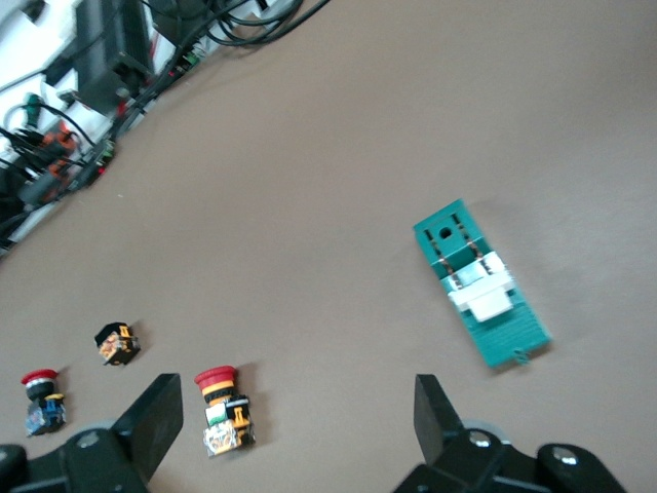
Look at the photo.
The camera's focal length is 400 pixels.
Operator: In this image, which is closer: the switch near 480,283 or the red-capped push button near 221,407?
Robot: That would be the switch.
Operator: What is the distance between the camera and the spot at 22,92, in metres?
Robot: I'd estimate 0.865 metres.
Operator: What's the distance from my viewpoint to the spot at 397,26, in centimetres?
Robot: It's roughly 40.7 centimetres from the lens.
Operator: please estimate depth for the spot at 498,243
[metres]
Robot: Roughly 0.304 metres.
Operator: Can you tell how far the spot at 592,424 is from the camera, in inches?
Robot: 9.8 inches from the camera.
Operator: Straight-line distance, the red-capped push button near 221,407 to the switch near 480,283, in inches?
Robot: Around 9.9 inches, point to point.
